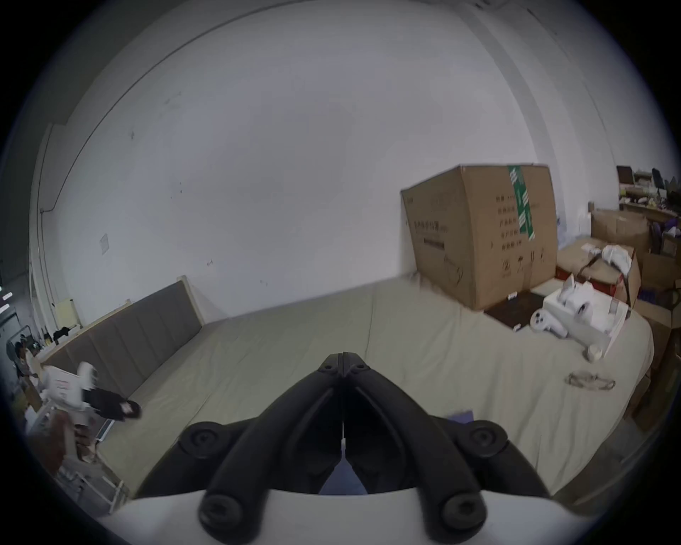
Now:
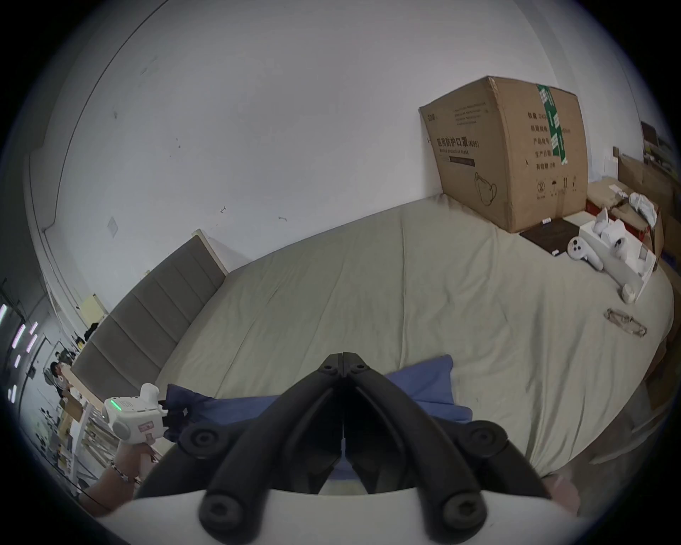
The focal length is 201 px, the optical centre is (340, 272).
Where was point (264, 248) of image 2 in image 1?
[243, 307]
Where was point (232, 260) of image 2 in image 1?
[210, 313]
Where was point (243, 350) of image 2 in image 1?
[210, 402]
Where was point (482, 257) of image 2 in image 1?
[443, 337]
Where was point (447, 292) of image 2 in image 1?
[404, 370]
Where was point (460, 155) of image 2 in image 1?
[432, 238]
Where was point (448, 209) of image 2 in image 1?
[419, 288]
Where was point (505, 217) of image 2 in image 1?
[470, 297]
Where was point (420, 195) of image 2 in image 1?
[395, 272]
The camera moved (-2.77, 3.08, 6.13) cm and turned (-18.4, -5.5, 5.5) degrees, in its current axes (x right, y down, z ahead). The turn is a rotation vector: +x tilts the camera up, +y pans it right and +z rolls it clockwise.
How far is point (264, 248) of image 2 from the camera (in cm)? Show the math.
Match in image 1: (243, 307)
Lens distortion: too large to triangulate
Depth by eye ≈ 122.8 cm
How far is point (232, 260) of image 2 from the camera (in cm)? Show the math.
Match in image 1: (210, 313)
Lens distortion: too large to triangulate
Depth by eye ≈ 127.5 cm
